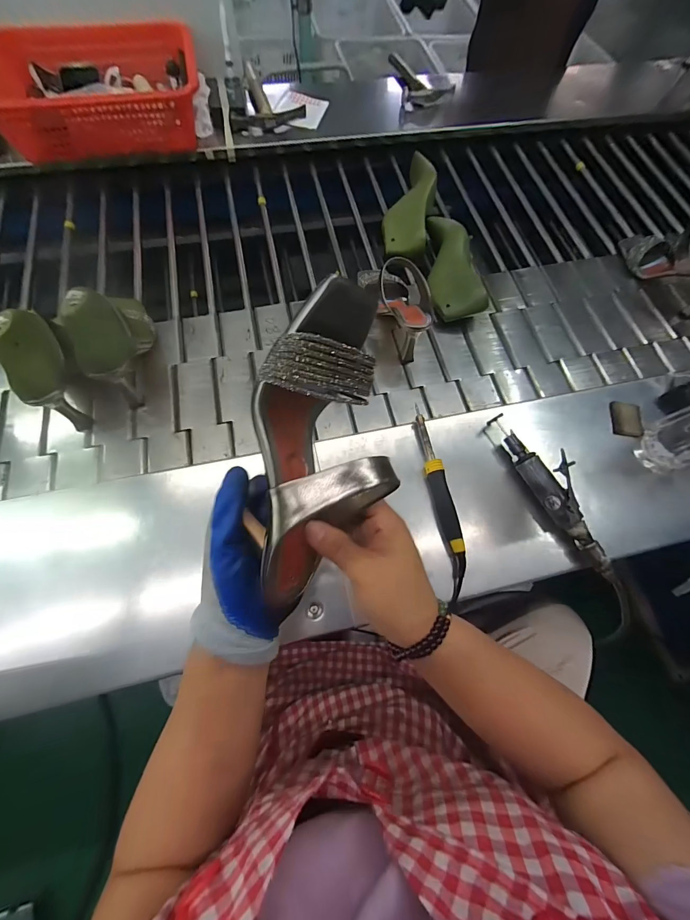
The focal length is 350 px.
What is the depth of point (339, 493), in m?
0.20
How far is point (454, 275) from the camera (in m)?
0.62
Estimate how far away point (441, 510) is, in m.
0.46
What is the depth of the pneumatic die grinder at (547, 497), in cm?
46.7
